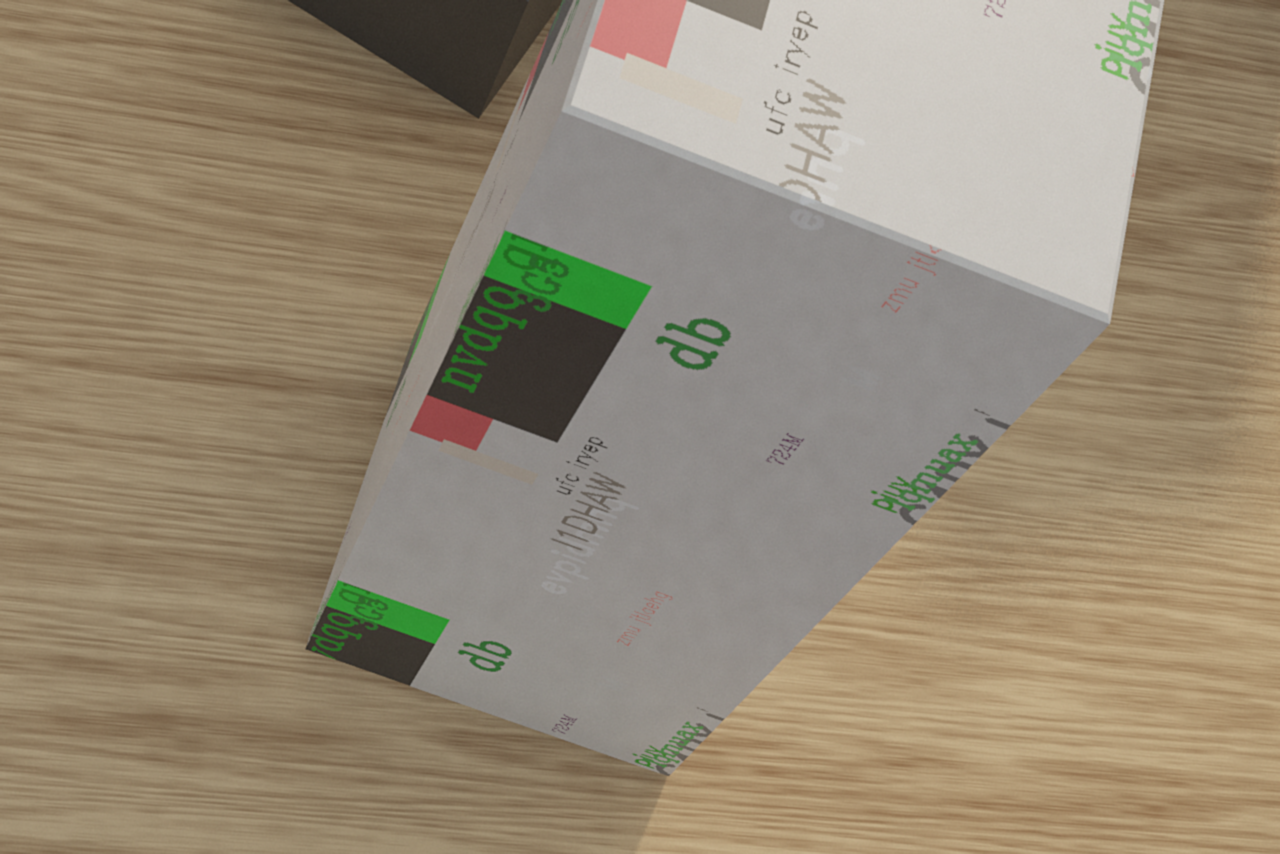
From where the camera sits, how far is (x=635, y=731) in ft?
1.458

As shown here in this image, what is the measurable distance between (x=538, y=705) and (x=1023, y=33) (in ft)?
0.590

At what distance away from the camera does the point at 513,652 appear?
1.402ft

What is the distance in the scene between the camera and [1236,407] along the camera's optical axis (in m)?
0.539

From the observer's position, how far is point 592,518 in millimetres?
377

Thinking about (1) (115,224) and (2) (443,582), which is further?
(1) (115,224)

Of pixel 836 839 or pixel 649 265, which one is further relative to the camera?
pixel 836 839

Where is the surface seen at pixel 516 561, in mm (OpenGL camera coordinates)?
(-21, -22, -396)

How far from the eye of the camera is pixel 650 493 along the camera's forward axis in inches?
14.38

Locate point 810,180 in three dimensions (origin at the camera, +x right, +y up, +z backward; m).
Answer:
(0.021, 0.030, -0.295)

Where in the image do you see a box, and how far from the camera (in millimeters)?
(729, 341), 324 millimeters

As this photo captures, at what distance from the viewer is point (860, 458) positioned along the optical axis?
13.46 inches

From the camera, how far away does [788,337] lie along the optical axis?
1.049 ft

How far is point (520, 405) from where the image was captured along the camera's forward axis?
1.155ft

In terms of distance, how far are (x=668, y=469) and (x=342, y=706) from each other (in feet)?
0.383

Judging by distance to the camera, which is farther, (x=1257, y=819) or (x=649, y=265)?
(x=1257, y=819)

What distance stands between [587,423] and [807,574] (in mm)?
48

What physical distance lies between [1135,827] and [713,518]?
0.532ft
